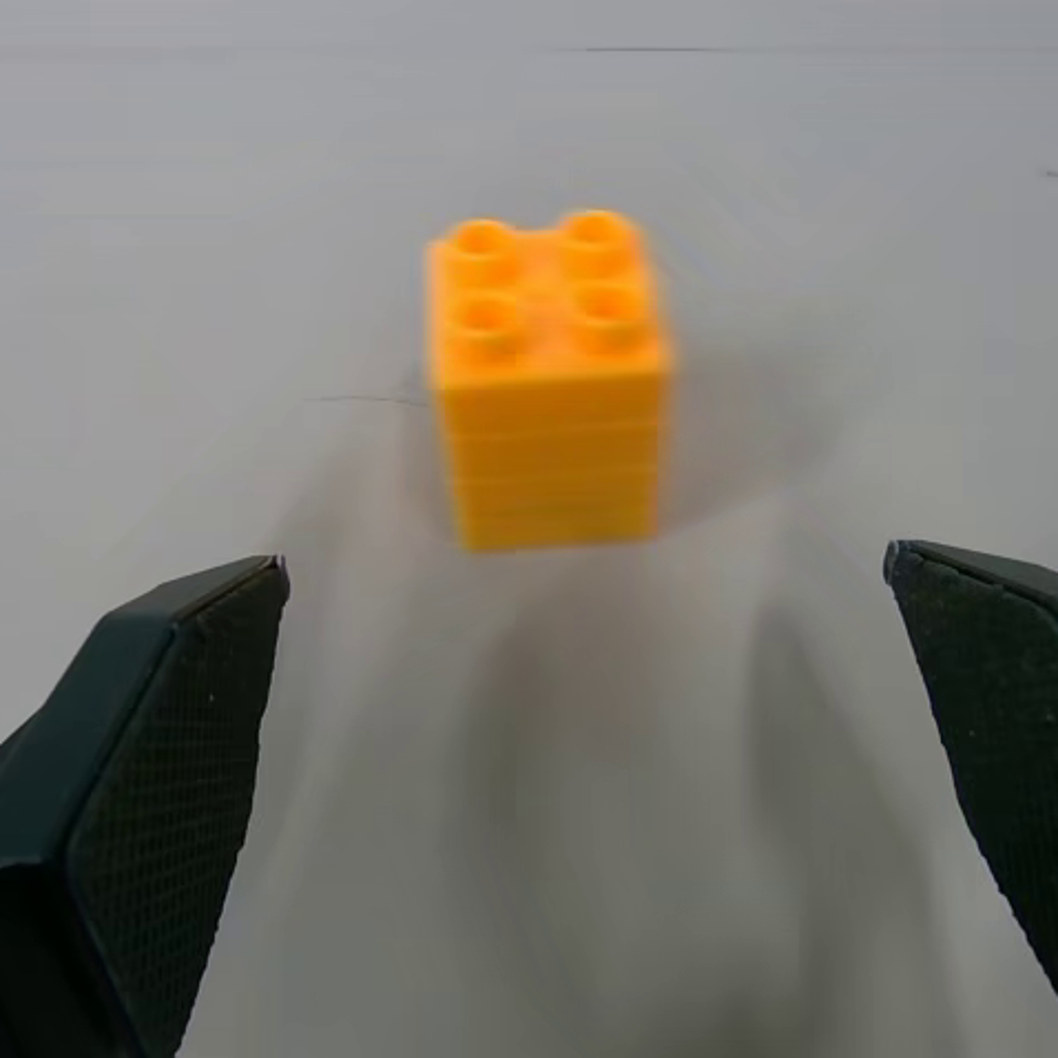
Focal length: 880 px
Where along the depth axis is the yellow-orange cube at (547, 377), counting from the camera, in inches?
4.4 in or so.
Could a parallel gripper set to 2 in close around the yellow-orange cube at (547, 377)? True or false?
true
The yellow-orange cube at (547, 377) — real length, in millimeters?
47 mm or so.
